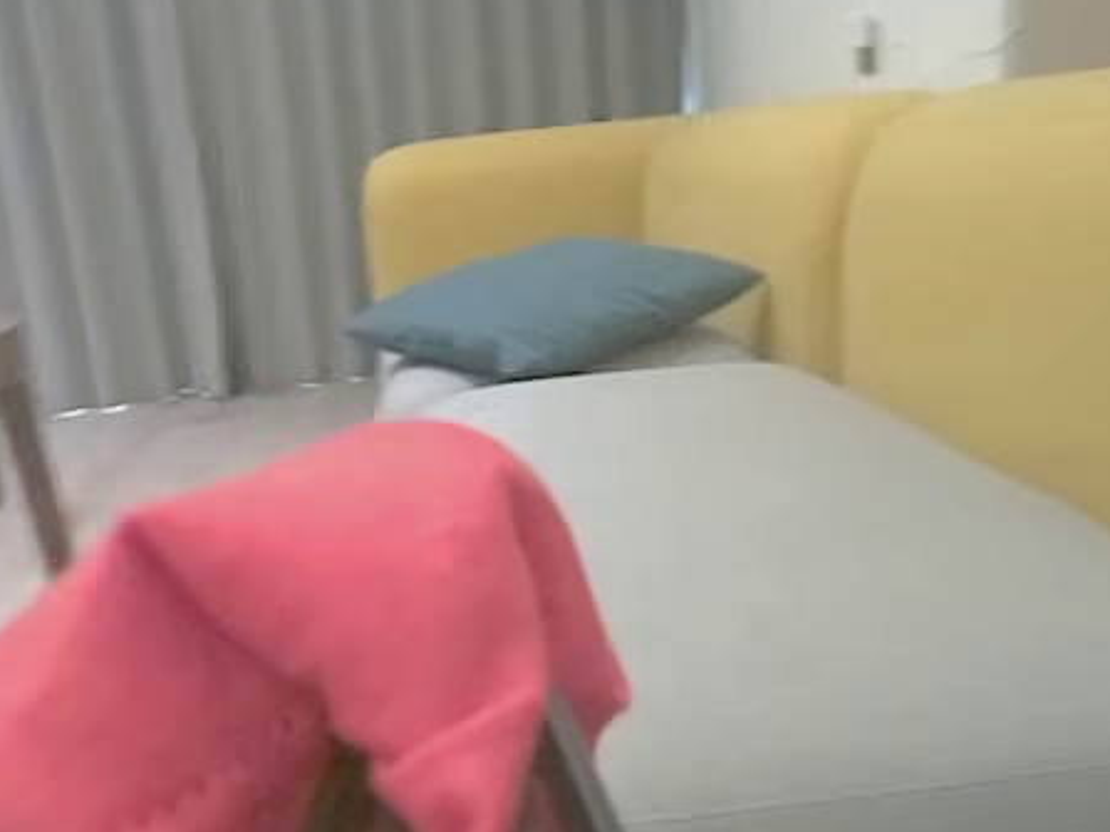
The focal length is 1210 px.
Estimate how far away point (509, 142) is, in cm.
287.1
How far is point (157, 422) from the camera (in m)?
3.56
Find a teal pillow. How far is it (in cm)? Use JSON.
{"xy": [524, 315], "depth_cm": 173.7}
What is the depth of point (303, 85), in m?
3.59
